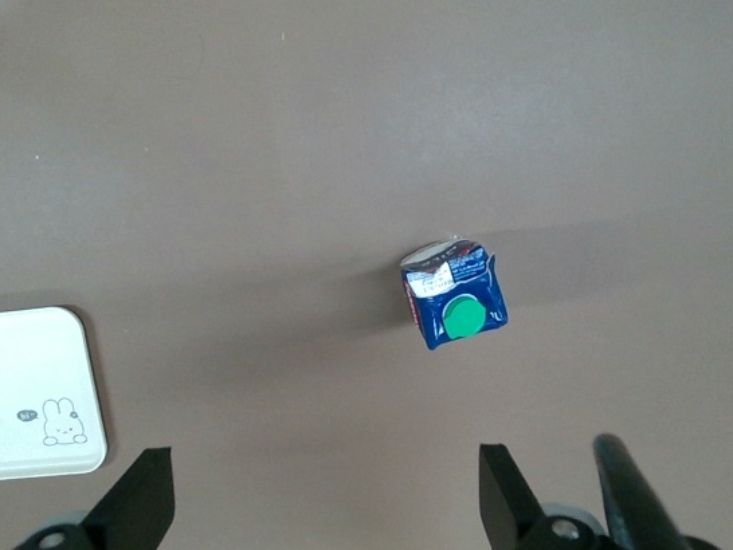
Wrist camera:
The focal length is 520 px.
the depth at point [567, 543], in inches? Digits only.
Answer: 4.1
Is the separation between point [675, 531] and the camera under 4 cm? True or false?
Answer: false
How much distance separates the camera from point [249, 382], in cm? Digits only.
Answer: 63.8
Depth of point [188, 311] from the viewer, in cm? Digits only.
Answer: 62.6
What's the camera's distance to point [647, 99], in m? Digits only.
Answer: 0.555
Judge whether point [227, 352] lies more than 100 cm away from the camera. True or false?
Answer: false
